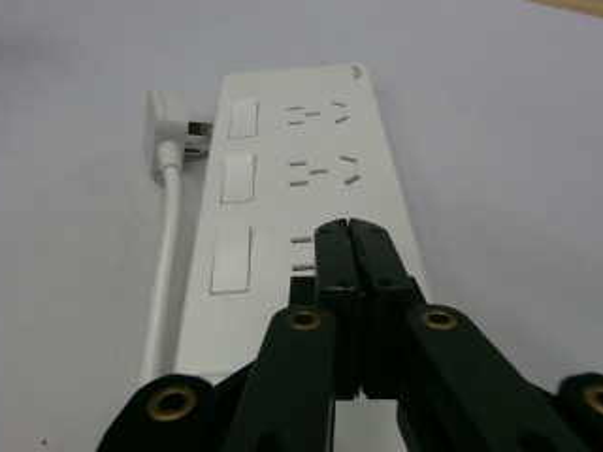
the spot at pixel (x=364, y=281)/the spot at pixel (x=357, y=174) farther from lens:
The spot at pixel (x=357, y=174)
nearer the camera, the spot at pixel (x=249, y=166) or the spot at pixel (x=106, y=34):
The spot at pixel (x=249, y=166)
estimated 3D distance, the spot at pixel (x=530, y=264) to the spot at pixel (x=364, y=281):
12.1 cm
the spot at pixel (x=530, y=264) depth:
17.0 cm
